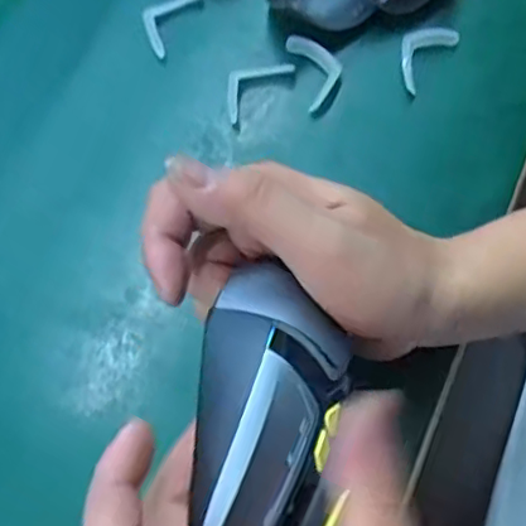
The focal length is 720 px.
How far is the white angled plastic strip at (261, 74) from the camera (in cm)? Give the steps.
Opposite edges: (230, 123), (293, 64)
Physical size ~ 4.7 cm
Size in pixels = sqrt((293 - 230)**2 + (123 - 64)**2) = 86 px
Depth = focal length * physical size / size in pixels = 720 * 4.7 / 86 = 39.3 cm
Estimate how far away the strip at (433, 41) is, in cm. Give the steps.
Opposite edges: (458, 32), (408, 93)
Physical size ~ 4.5 cm
Size in pixels = sqrt((458 - 408)**2 + (93 - 32)**2) = 79 px
Depth = focal length * physical size / size in pixels = 720 * 4.5 / 79 = 41.0 cm
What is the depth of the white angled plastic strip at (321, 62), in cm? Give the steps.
Opposite edges: (291, 35), (319, 110)
Physical size ~ 4.4 cm
Size in pixels = sqrt((319 - 291)**2 + (110 - 35)**2) = 80 px
Depth = focal length * physical size / size in pixels = 720 * 4.4 / 80 = 39.6 cm
